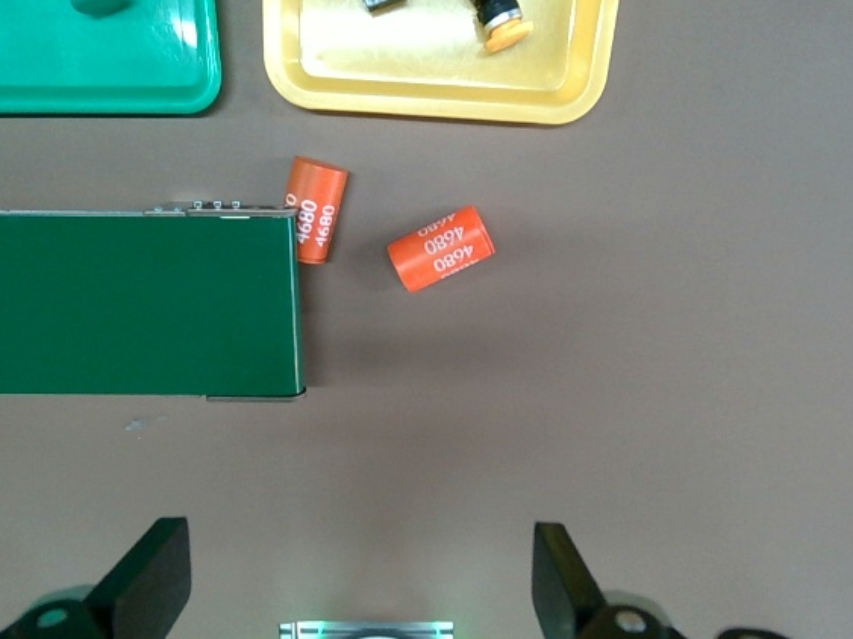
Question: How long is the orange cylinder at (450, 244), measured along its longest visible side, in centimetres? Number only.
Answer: 8.0

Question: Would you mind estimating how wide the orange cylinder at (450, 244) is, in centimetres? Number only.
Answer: 4.5

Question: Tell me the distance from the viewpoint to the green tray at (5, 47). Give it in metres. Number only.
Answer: 0.465

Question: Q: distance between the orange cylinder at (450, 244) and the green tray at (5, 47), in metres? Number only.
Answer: 0.391

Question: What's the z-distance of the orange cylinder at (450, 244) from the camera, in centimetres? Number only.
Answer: 48.3

